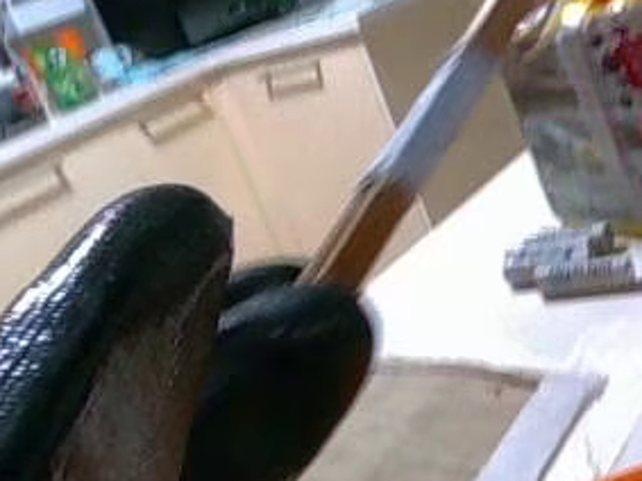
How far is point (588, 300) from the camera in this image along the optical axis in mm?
398

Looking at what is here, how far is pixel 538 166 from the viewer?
0.473 metres

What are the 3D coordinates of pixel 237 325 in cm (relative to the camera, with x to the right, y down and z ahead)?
(-1.0, 1.1, 12.2)

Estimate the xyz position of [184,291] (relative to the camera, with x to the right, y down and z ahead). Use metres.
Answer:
(-0.012, 0.005, 0.088)

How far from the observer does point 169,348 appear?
0.282 ft

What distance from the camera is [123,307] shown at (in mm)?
77

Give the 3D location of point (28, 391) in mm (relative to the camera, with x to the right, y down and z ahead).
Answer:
(-20, 10, 67)

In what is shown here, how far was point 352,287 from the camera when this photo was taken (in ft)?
0.421

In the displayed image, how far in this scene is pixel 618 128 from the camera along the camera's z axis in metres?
0.406

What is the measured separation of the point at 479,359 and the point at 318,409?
0.880ft

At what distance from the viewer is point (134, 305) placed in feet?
0.257

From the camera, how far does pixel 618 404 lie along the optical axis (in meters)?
0.321

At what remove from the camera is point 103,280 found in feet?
0.256

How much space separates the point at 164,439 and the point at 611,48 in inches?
13.65

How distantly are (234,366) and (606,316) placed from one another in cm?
29.0
